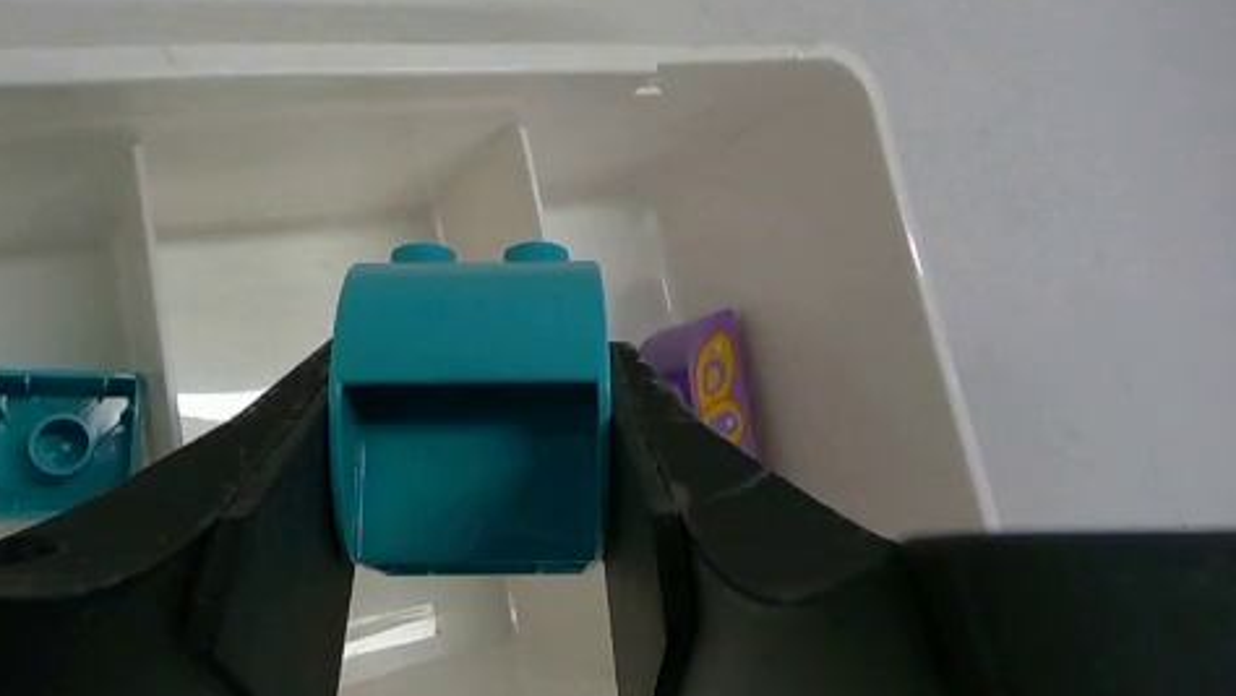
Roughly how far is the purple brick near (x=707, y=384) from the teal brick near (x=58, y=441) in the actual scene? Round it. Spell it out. seventeen centimetres
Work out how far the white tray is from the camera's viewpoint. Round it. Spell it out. twenty-six centimetres
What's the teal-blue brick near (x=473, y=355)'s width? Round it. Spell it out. three centimetres
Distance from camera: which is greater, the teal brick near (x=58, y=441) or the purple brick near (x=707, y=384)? the purple brick
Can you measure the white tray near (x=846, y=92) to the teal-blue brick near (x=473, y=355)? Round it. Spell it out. eighteen centimetres
